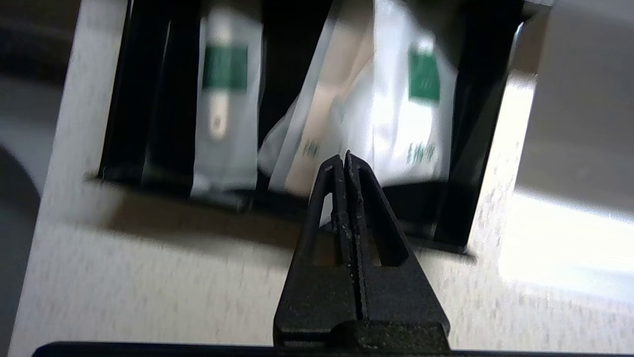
Tell me the distance from the viewpoint to the point at (58, 332). Give it in cm. Format: JSON

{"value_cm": 22}

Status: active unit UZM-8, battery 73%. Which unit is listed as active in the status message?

The active unit is UZM-8.

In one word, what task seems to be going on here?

Picking

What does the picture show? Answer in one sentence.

It shows a black gripper reaching toward a dark open container with several wrapped items inside.

From where the camera stands, is the point at (242, 250) or the box located at (475, 149) closer? Format: JSON

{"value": "box located at (475, 149)"}

Where along the depth axis is the point at (161, 119), counting from the camera? Give it in cm. Format: JSON

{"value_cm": 21}

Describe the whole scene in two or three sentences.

A black tray holding clear packets with green labels sits on a pale speckled surface. A black two-fingered gripper points toward it from the bottom of the view, with its fingertips together. The image is somewhat blurry, and there is a bright patch on the right.

